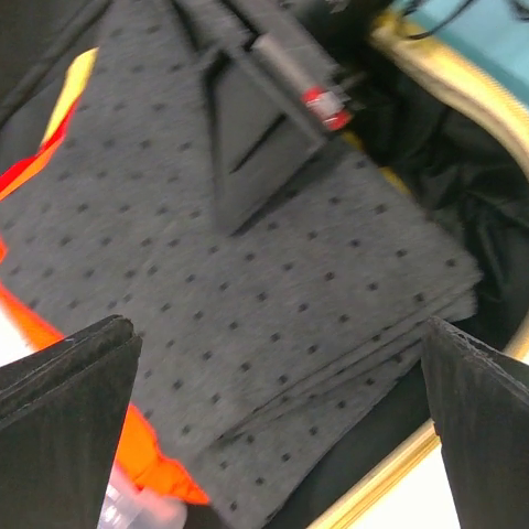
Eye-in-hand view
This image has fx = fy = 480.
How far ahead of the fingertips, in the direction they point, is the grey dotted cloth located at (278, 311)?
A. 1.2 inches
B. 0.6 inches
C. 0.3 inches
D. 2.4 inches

D

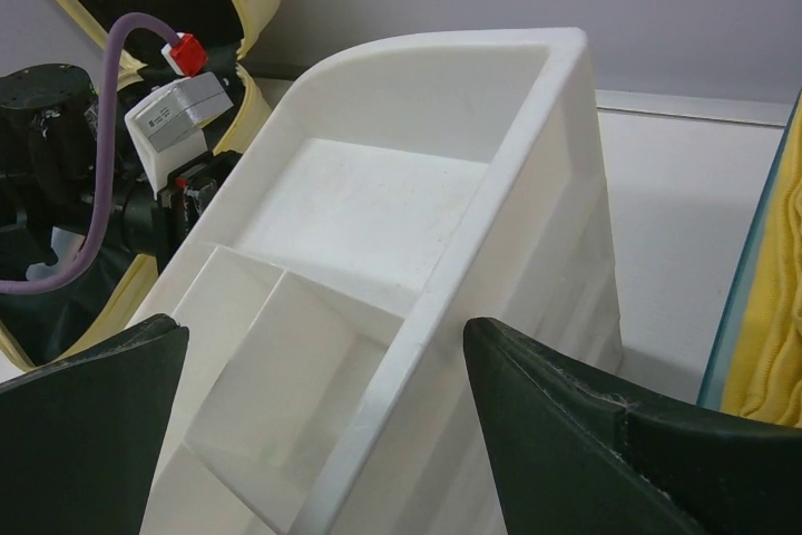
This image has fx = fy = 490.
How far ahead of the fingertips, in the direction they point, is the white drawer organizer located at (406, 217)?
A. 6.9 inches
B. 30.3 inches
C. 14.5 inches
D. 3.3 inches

D

